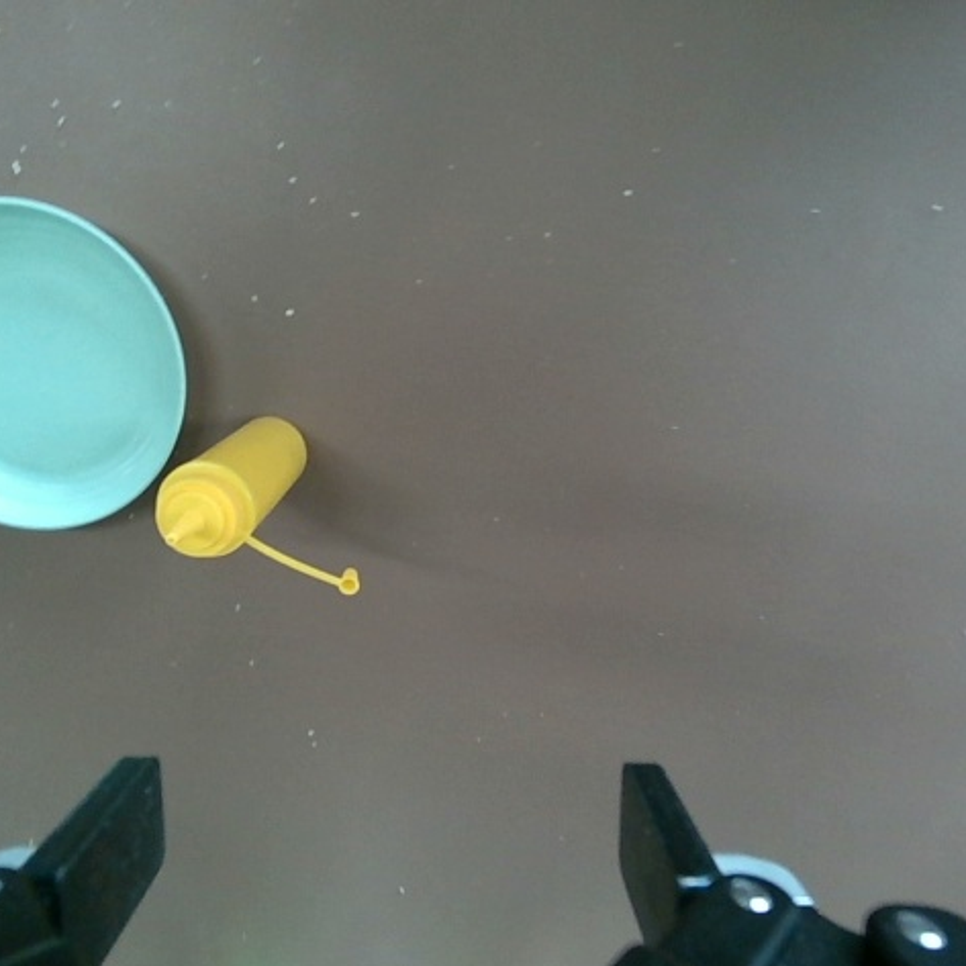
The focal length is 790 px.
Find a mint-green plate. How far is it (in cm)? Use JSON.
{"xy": [21, 366], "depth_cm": 49.0}
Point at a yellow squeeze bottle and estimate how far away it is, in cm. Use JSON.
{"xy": [211, 505], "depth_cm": 36.2}
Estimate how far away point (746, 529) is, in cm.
52.4
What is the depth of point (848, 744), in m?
0.570
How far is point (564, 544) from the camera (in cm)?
52.7
